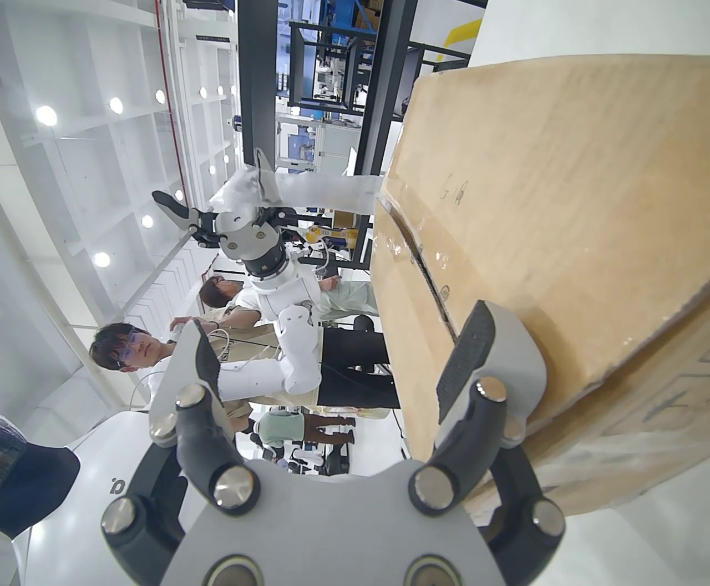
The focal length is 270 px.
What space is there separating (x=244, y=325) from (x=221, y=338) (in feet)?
0.316

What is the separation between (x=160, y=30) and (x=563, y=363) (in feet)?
18.796

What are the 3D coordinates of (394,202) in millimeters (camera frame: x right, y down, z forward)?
(46, -90, 274)

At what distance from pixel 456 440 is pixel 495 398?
16mm

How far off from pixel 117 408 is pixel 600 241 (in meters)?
3.961

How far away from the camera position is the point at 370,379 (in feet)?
3.263

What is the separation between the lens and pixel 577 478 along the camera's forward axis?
113 mm

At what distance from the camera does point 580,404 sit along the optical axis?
0.077m

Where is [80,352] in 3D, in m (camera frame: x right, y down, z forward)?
(-2.684, 0.615, 2.530)

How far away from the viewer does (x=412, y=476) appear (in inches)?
2.14

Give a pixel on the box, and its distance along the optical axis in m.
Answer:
[556,193], 0.093 m

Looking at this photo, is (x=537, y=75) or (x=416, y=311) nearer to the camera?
(x=537, y=75)

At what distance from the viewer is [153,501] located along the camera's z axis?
61mm

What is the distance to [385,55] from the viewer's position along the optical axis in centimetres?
72.0

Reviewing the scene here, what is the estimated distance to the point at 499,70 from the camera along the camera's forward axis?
135 millimetres

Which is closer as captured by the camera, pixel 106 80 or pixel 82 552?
pixel 82 552

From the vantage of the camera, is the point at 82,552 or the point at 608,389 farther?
the point at 82,552

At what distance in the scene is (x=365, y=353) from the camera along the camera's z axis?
1.041 m
